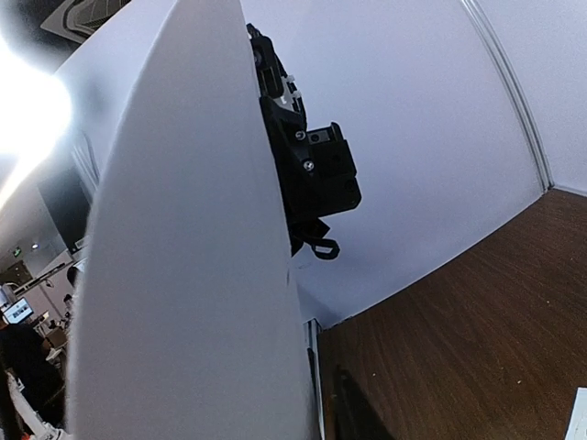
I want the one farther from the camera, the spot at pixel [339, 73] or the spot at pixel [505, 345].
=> spot at pixel [339, 73]
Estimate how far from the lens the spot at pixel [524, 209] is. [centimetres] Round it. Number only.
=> 62
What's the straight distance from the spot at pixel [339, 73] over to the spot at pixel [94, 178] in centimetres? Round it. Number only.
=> 62
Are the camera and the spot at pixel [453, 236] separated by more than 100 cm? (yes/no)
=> no
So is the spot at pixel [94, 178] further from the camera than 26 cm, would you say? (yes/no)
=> yes
